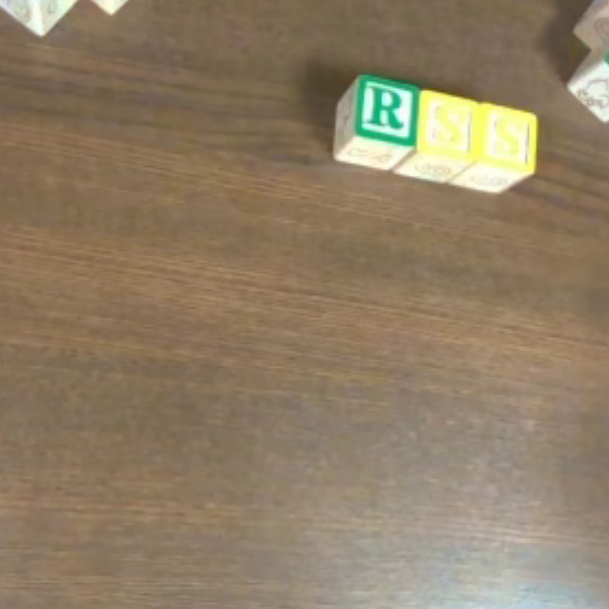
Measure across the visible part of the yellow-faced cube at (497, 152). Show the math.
Actual size: about 3.9 cm
Endpoints: (489, 190), (508, 108)
Size in the image = sqrt((508 - 489)^2 + (190 - 108)^2) = 84 px
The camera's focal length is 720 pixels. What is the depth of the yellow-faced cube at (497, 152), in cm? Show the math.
Depth = focal length * actual size / size in the image = 720 * 3.9 / 84 = 33.4 cm
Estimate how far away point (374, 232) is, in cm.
34.7
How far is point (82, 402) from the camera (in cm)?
30.4
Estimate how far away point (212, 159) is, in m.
0.33
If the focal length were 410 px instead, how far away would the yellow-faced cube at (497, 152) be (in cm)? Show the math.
Depth = focal length * actual size / size in the image = 410 * 3.9 / 84 = 19.0 cm
